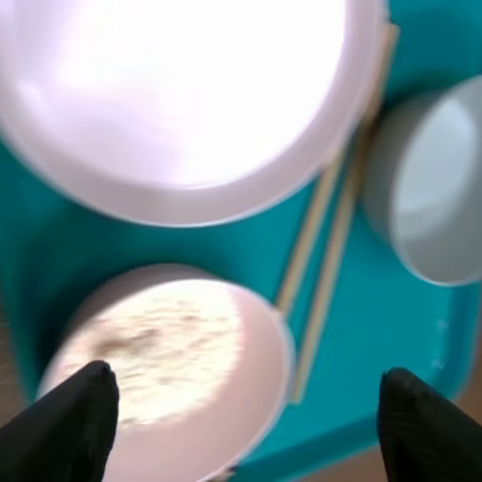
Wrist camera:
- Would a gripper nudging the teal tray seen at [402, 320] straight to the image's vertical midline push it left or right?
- left
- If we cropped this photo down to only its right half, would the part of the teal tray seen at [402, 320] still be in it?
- yes
